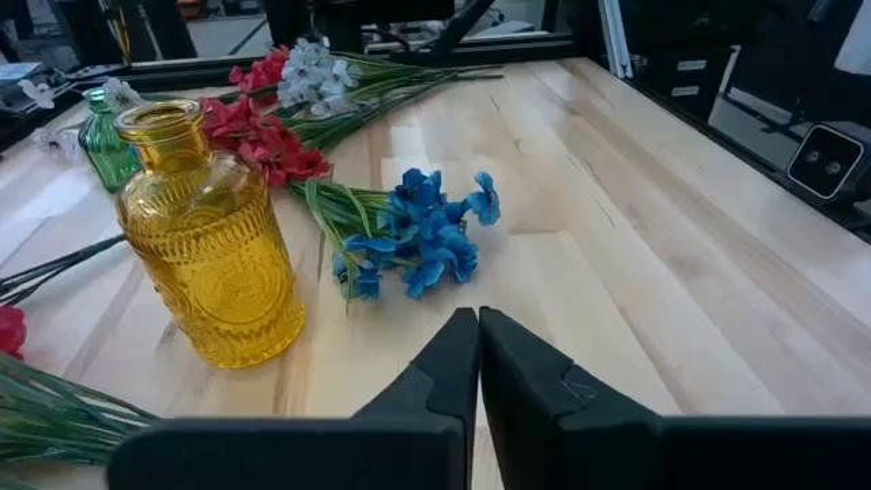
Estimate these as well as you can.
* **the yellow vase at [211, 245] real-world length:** 5.2 in
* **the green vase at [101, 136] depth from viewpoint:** 14.7 in
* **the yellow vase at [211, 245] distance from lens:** 7.6 in
